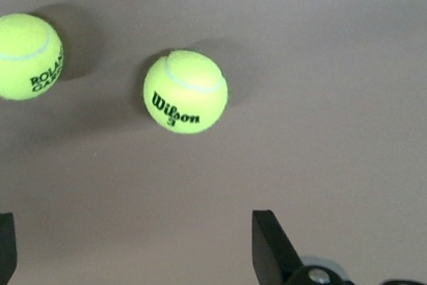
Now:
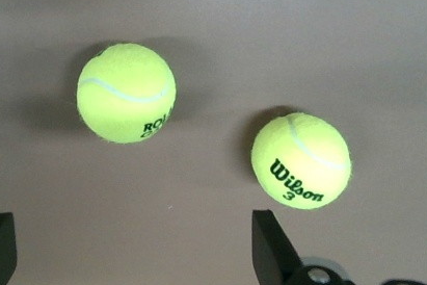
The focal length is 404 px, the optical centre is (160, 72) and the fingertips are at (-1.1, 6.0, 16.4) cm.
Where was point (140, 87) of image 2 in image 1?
[18, 48]
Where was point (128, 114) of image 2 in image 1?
[15, 73]
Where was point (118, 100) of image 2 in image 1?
[2, 61]
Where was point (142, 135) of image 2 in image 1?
[34, 89]
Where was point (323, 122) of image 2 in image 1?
[197, 54]
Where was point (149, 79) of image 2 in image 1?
[25, 40]
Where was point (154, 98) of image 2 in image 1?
[32, 55]
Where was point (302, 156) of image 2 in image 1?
[173, 85]
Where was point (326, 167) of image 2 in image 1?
[197, 91]
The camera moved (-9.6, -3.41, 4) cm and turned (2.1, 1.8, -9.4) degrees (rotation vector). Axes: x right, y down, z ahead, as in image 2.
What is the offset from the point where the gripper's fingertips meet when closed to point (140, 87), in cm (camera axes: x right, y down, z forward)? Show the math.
In image 1: (18, 48)
Lens distortion: small
Corrected for the turn = (18, 48) rotated by (-2.1, -1.8, 9.4) degrees = (9, 38)
Shift in x = 9 − 140 = -131 px
Pixels from centre = 9 − 160 = -151 px
Depth = (focal length × move right − pixels from centre × move ahead) ÷ shift = (404 × (-9.6) − (-151) × 4) ÷ (-131) = (-3878.4 − (-604)) ÷ (-131) = -3274.4 ÷ (-131) = 25.0 cm
Right of the camera = (x − centre x) × depth ÷ focal length = (140 − 160) × 25.0 ÷ 404 = -1.2 cm
Down from the camera = (y − centre y) × depth ÷ focal length = (87 − 72) × 25.0 ÷ 404 = 0.9 cm
From the fingertips = (right, down, depth) − fingertips = (-1.2, 0.9, 25.0) − (-1.1, 6.0, 16.4) = (-0.1, -5.1, 8.6) cm
Between the fingers? no
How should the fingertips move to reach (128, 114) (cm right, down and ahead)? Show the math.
In image 1: (15, 73)
Lens distortion: small
Corrected for the turn = (15, 73) rotated by (-2.1, -1.8, 9.4) degrees = (1, 63)
Shift in x = 1 − 128 = -127 px
Pixels from centre = 1 − 160 = -159 px
Depth = (focal length × move right − pixels from centre × move ahead) ÷ shift = (404 × (-9.6) − (-159) × 4) ÷ (-127) = (-3878.4 − (-636)) ÷ (-127) = -3242.4 ÷ (-127) = 25.5 cm
Right of the camera = (x − centre x) × depth ÷ focal length = (128 − 160) × 25.5 ÷ 404 = -2.0 cm
Down from the camera = (y − centre y) × depth ÷ focal length = (114 − 72) × 25.5 ÷ 404 = 2.7 cm
From the fingertips = (right, down, depth) − fingertips = (-2.0, 2.7, 25.5) − (-1.1, 6.0, 16.4) = (-0.9, -3.3, 9.1) cm
Between the fingers? no
